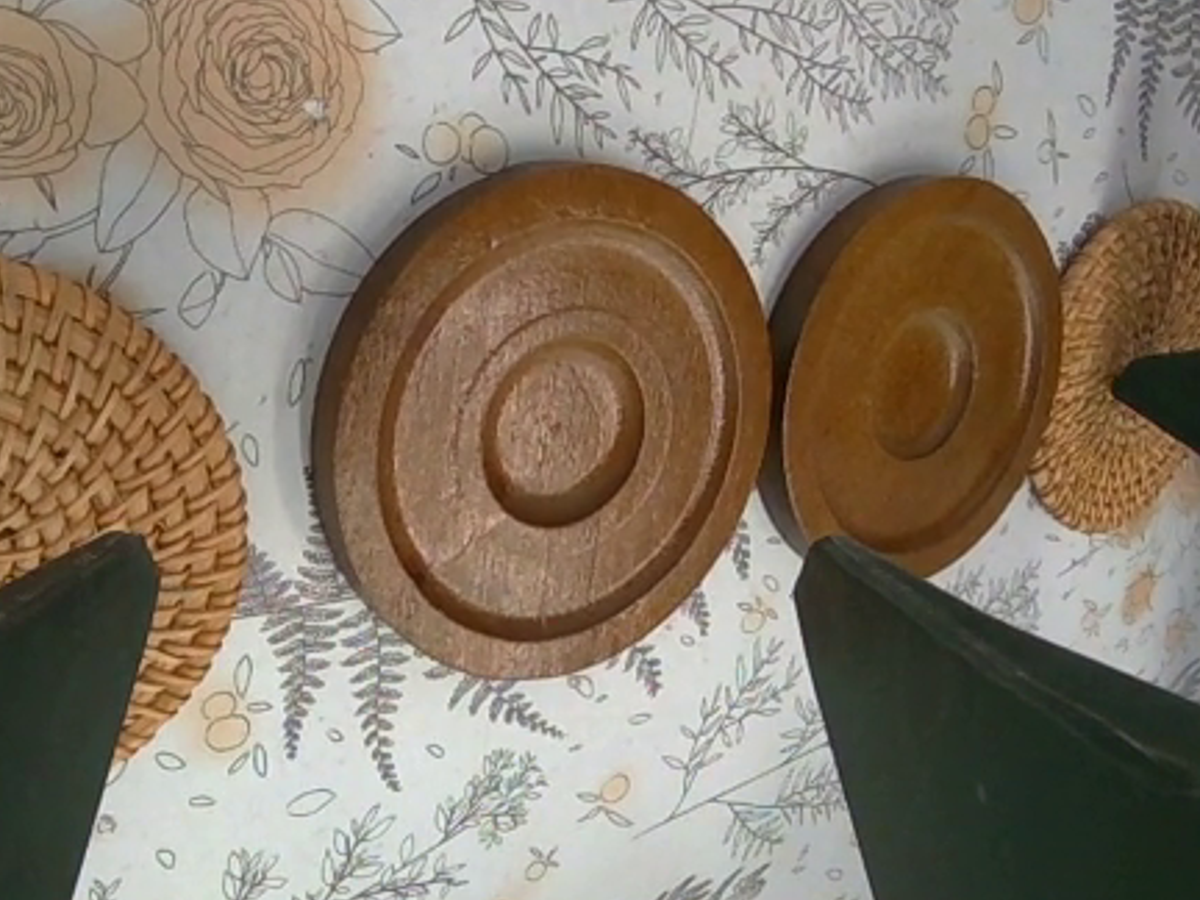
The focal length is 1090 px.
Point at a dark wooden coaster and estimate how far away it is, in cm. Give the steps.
Location: (543, 404)
Opposite edges: (365, 594), (724, 235)
Apparent size = √((724 − 365)² + (594 − 235)²) = 508 px
Real size ≈ 10.7 cm
Depth = focal length × real size ÷ apparent size = 1090 × 10.7 ÷ 508 = 23.0 cm
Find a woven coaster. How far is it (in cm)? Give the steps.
Location: (1143, 293)
Opposite edges: (1109, 529), (1162, 200)
Apparent size = √((1162 − 1109)² + (529 − 200)²) = 333 px
Real size ≈ 10.6 cm
Depth = focal length × real size ÷ apparent size = 1090 × 10.6 ÷ 333 = 34.7 cm
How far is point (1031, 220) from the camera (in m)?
0.285
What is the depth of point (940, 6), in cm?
26.6
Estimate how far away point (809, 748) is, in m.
0.306
